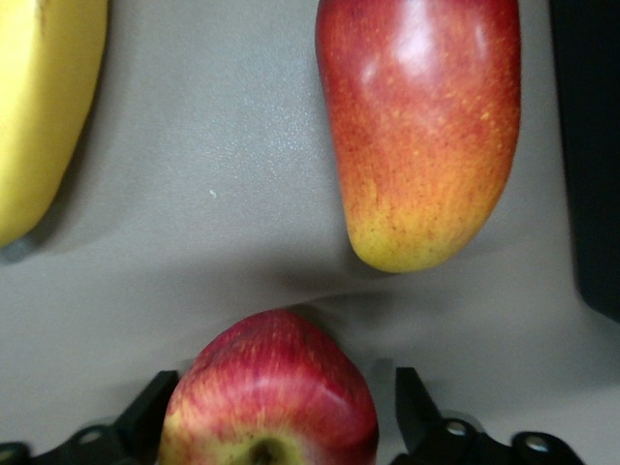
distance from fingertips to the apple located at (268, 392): 62 millimeters.
